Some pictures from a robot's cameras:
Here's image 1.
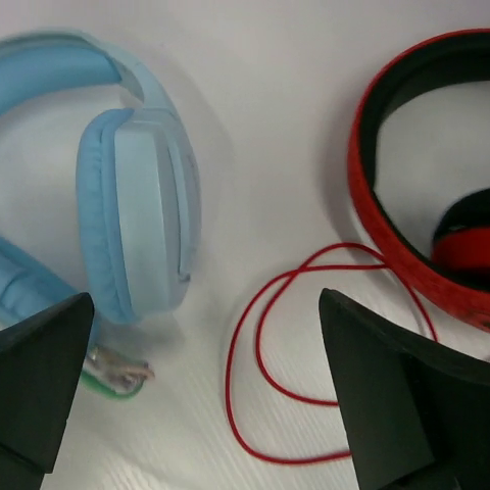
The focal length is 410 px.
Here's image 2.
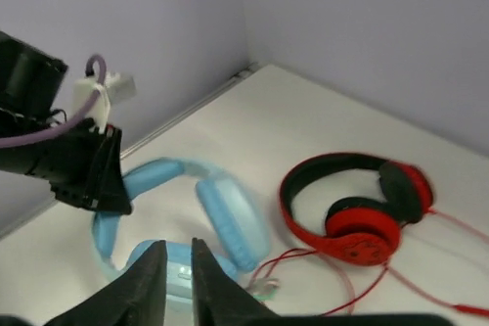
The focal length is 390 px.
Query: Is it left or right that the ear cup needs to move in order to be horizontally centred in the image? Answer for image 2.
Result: Left
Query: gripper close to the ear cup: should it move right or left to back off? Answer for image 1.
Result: Right
